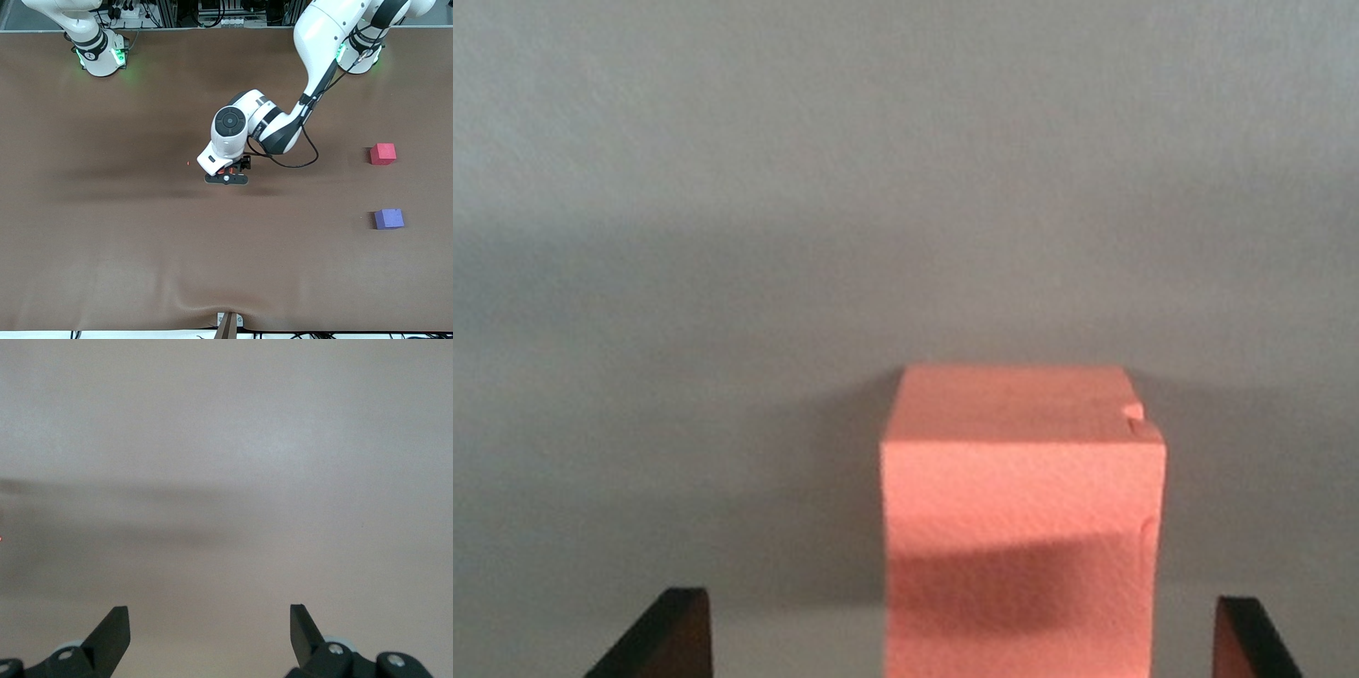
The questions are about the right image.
L/R offset to the orange block seen at 1024,533 from the tips (millimeters)?

Probably 12 millimetres to the right.

To aim at the orange block seen at 1024,533, must I shift up or down in what my camera sees?

In the picture, up.

how far in front of the tool tip is the orange block seen at 1024,533, along the approach
(Unit: millimeters)

About 13 millimetres, forward only.

